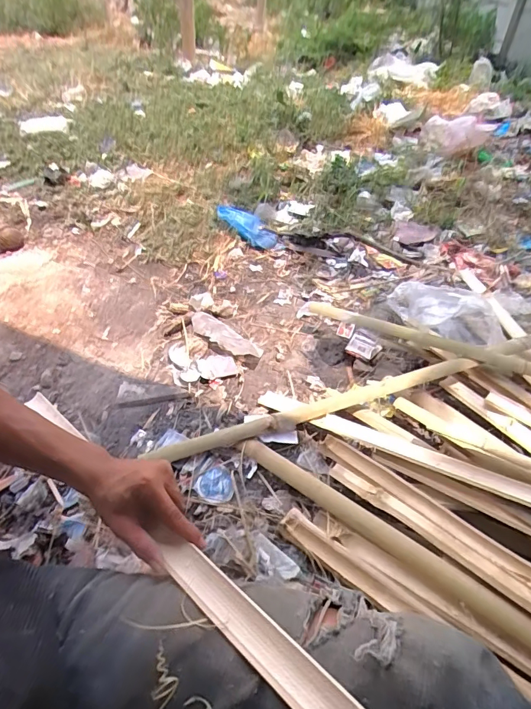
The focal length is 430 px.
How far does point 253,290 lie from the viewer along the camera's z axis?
1194mm

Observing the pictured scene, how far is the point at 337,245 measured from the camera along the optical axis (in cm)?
133.4

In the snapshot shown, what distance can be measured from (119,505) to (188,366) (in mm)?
526

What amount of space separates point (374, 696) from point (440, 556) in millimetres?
374

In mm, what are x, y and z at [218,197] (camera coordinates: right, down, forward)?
(-163, -545, 1496)

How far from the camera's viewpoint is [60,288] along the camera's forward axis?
111.2 cm

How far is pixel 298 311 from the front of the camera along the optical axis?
1147mm

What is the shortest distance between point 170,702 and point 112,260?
1.105 m

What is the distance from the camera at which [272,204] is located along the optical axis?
1.492m

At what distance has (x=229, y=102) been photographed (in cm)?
207.7

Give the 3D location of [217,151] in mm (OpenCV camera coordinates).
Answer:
(-189, -807, 1713)

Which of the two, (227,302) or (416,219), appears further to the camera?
(416,219)

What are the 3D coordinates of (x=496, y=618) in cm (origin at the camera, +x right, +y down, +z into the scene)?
(31.6, 36.2, 59.1)

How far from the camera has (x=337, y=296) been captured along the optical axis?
1197 mm

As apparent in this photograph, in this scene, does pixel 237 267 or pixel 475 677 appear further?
pixel 237 267

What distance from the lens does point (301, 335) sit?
1.075m

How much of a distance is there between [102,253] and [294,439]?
823 millimetres

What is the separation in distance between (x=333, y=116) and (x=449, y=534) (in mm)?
1831

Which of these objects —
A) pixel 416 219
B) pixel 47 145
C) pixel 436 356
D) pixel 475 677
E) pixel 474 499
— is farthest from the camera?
pixel 47 145

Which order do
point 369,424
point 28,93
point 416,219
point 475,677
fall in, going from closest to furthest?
point 475,677 < point 369,424 < point 416,219 < point 28,93

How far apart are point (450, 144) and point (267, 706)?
2.046 m

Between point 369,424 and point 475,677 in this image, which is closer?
point 475,677

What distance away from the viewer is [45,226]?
1353mm
